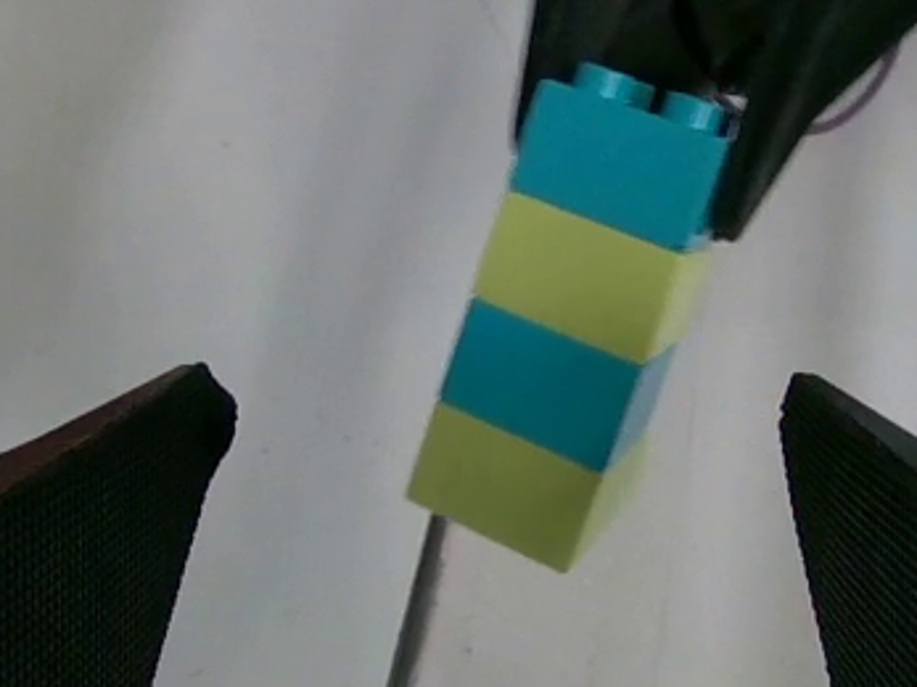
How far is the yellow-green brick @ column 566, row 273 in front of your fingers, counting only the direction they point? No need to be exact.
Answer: 1in more.
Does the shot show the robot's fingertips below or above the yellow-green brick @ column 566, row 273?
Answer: The robot's fingertips appear below the yellow-green brick @ column 566, row 273 in the shot.
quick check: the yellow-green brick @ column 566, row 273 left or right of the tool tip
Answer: Right, I think.
